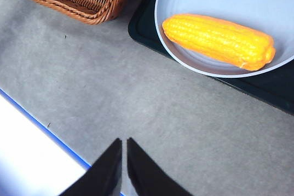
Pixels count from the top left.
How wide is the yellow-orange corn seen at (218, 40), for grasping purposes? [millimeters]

45 millimeters

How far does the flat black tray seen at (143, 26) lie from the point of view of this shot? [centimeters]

37.2 centimeters

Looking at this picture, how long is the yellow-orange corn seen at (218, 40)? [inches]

5.3 inches

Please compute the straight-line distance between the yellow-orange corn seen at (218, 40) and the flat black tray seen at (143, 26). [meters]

0.128 meters

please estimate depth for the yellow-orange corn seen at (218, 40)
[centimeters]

27.7 centimeters

